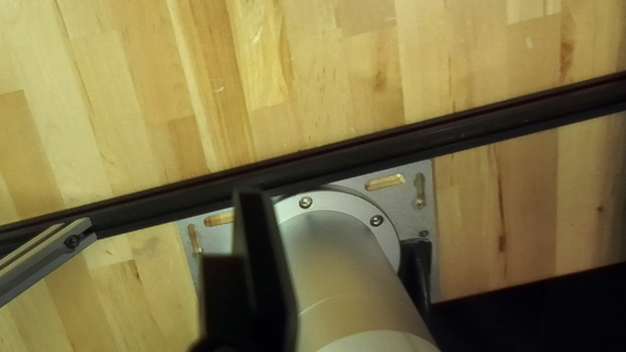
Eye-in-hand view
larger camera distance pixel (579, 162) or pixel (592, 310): pixel (592, 310)
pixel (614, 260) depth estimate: 0.605 m
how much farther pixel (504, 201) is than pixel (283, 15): 0.090 m
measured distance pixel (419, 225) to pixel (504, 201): 0.063 m
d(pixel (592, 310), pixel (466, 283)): 0.153 m
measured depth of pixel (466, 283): 0.588 m
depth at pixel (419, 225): 0.554 m
